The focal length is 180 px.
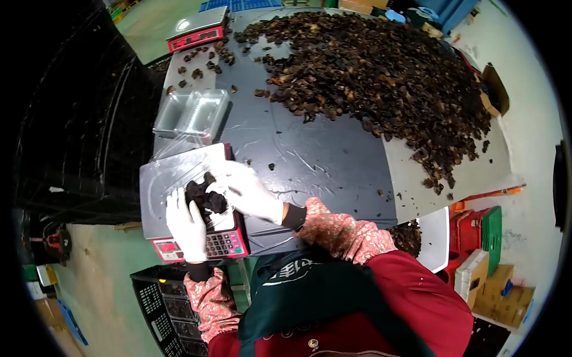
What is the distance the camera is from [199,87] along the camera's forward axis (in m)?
0.559

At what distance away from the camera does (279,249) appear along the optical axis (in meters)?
0.509

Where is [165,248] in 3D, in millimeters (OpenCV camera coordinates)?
(-369, 185, 429)

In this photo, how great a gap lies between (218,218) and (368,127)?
1.774 feet

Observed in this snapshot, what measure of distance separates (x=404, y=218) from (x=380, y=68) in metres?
0.548

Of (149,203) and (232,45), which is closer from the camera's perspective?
(149,203)

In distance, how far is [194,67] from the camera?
1.867 ft

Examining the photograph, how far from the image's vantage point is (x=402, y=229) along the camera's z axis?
0.901 meters

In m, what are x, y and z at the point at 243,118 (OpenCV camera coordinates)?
(-0.148, -0.221, 0.555)

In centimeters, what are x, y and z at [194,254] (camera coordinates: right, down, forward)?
(-19.4, 14.0, 32.0)

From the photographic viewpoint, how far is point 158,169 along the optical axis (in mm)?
416

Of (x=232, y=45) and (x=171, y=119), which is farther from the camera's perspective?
(x=232, y=45)

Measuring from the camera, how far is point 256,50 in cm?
60.2

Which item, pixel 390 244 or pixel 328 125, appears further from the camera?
pixel 328 125

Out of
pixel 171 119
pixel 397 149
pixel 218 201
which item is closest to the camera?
pixel 218 201

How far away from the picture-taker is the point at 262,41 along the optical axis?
60.8 centimetres

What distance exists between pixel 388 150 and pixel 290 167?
35.3 centimetres

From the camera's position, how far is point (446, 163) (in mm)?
555

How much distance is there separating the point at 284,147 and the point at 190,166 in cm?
27.9

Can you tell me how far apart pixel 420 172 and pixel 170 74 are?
1107 millimetres

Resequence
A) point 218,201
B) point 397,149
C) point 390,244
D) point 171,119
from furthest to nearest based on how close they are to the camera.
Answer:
1. point 397,149
2. point 171,119
3. point 218,201
4. point 390,244

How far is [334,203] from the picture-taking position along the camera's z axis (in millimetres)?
531

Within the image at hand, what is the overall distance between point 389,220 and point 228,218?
49.1cm
